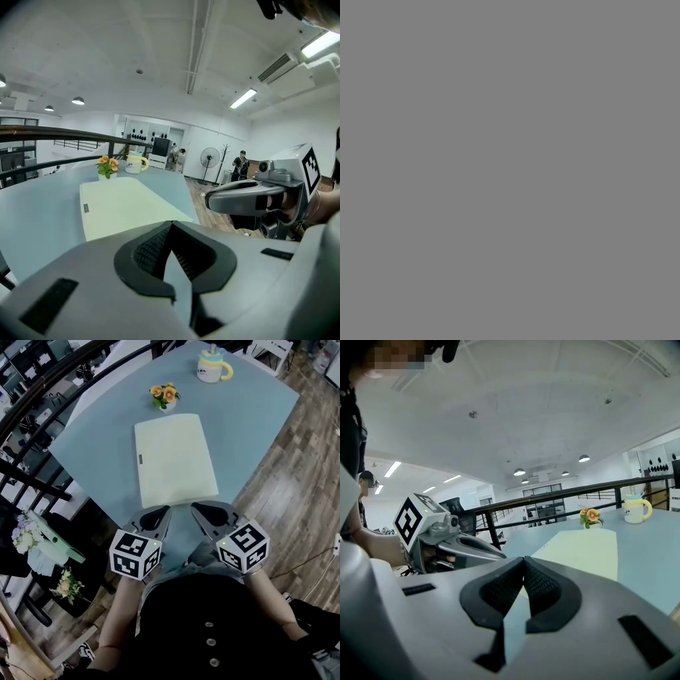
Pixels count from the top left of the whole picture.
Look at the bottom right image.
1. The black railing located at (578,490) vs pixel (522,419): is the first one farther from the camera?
No.
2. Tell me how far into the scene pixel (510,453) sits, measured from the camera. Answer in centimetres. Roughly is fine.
About 401 cm.
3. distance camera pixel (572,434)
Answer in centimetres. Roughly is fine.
About 286 cm.
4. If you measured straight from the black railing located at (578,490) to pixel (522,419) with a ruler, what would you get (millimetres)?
About 2949 mm.
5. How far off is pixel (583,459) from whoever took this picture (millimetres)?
About 3487 mm.
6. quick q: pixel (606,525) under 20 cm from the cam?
No.
